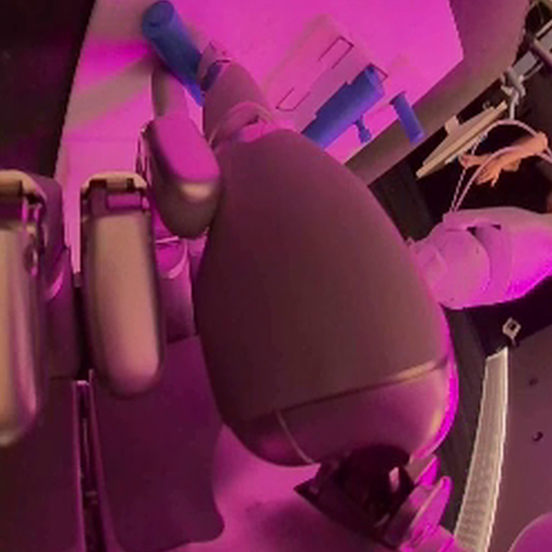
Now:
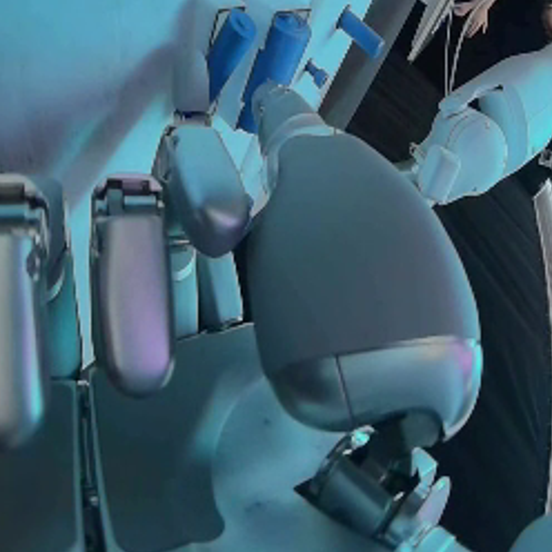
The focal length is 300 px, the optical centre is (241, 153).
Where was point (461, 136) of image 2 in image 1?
[454, 249]
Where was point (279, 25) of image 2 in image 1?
[368, 72]
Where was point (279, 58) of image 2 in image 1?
[359, 96]
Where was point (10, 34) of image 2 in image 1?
out of view
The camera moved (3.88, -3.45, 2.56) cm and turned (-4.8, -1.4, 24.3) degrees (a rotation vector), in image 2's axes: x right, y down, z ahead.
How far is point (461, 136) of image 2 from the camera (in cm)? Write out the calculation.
In image 1: (454, 249)
Lens distortion: too large to triangulate
Depth by eye ~ 30.9 cm
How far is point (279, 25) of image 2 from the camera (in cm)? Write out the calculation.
In image 1: (368, 72)
Lens distortion: too large to triangulate
Depth by eye ~ 14.6 cm
